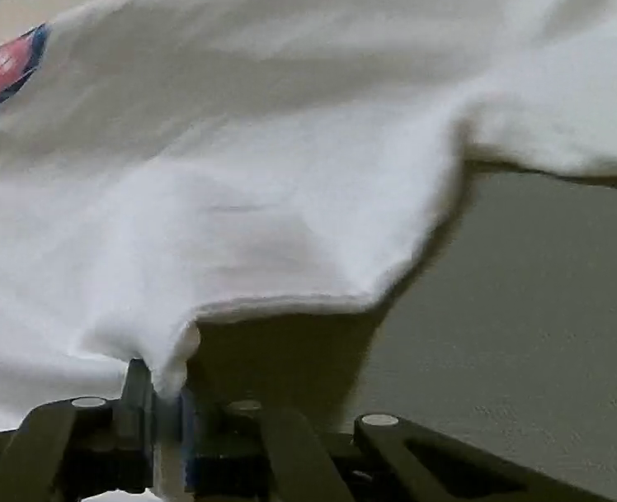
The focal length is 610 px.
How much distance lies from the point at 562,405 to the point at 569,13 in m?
0.176

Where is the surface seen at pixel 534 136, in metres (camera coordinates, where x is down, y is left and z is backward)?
(-0.042, -0.088, -0.222)

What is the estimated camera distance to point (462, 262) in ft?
0.683

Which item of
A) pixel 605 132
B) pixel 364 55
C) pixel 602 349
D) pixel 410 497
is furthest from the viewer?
pixel 364 55

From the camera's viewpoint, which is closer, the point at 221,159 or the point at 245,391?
the point at 245,391

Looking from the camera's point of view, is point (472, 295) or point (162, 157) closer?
point (472, 295)

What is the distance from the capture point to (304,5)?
0.774ft

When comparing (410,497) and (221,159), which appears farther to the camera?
(221,159)

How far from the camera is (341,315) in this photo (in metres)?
0.206

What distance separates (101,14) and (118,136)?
0.164 ft

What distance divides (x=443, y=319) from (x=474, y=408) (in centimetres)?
3.3

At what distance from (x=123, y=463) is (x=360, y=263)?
137 millimetres

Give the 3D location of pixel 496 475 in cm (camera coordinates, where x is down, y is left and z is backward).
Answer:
(3.0, -2.7, -7.8)

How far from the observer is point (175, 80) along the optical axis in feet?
0.764

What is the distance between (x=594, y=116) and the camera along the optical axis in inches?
8.51

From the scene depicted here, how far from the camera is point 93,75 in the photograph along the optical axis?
0.735 feet

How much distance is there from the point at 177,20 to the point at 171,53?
1.4cm

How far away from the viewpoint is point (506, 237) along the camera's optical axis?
8.22 inches

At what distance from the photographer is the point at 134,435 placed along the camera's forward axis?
90 mm

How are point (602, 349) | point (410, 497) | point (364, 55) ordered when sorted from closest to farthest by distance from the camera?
point (410, 497)
point (602, 349)
point (364, 55)

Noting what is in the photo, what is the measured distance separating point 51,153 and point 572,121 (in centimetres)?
20.5

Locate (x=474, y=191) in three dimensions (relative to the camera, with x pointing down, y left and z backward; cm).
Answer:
(-2.2, -6.4, -22.6)

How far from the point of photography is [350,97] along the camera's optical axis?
9.69 inches
